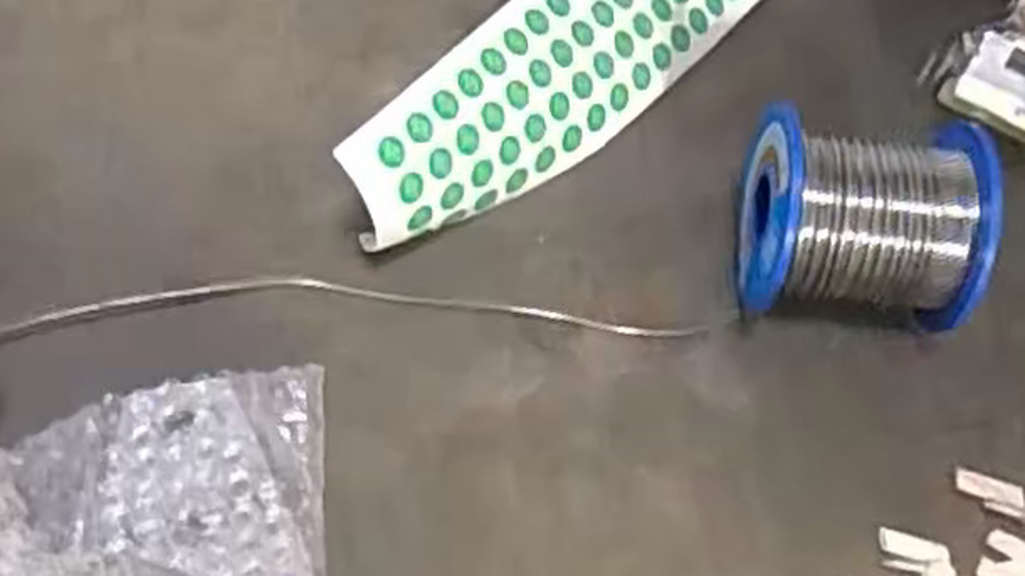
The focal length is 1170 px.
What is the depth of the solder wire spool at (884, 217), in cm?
36.2
